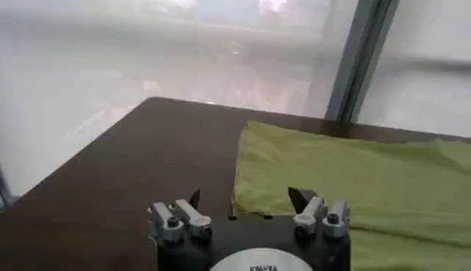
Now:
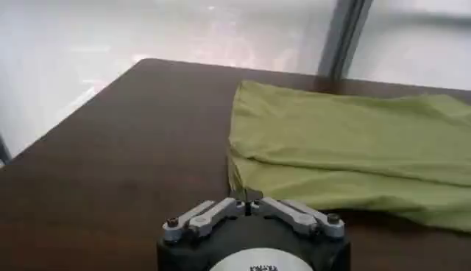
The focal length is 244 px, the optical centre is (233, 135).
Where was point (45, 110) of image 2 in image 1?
[45, 140]
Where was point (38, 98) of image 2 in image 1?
[40, 127]
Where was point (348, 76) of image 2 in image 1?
[358, 120]
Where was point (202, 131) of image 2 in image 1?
[206, 186]
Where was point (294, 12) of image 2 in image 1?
[303, 56]
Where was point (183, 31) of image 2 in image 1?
[192, 69]
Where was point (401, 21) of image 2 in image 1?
[410, 69]
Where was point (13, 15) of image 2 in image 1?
[27, 49]
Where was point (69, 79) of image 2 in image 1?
[74, 110]
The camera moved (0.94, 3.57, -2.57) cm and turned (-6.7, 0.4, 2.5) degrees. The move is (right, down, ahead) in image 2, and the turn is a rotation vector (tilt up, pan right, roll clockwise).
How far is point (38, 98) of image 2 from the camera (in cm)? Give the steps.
In image 1: (40, 127)
Lens distortion: small
Corrected for the turn = (40, 127) rotated by (6.7, -0.4, -2.5) degrees = (35, 107)
Parallax in y = 107 - 98 = 9 px, too small to triangulate
Depth by eye ≈ 83.5 cm
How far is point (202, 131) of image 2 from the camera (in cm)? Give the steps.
In image 1: (206, 186)
Lens distortion: small
Corrected for the turn = (206, 186) rotated by (6.7, -0.4, -2.5) degrees = (206, 158)
Parallax in y = 158 - 131 = 27 px
Pixels from centre = 158 - 135 = 23 px
Depth = (focal length * move down - pixels from centre * move ahead) / parallax = (244 * 3.57 - 23 * (-2.57)) / 27 = (871.08 - (-59.11)) / 27 = 930.19 / 27 = 34.5 cm
